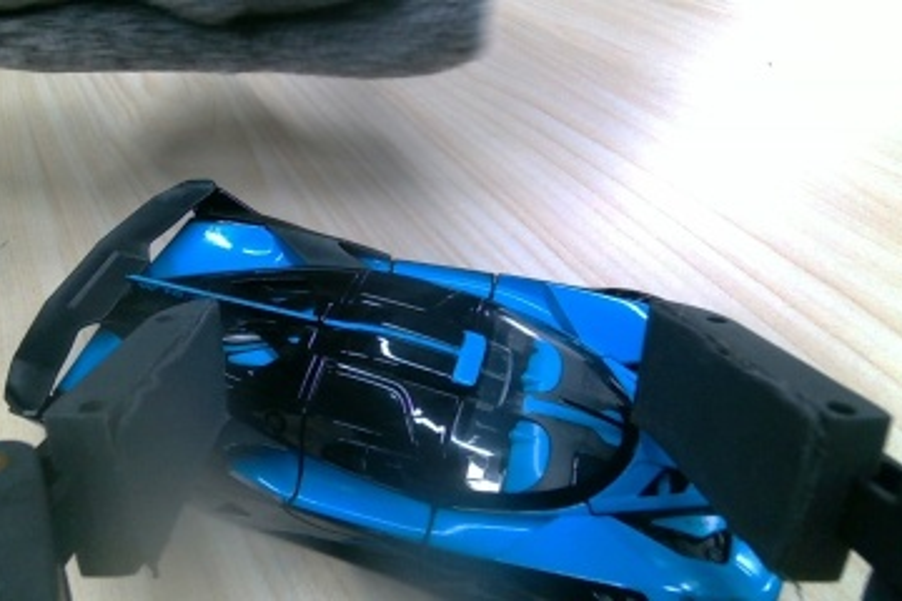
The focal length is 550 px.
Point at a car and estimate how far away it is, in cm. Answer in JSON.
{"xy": [432, 436], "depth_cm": 9.3}
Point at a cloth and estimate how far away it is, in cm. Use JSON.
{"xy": [78, 46], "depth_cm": 14.2}
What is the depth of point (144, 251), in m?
0.124
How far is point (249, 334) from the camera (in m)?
0.106
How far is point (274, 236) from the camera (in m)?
0.127
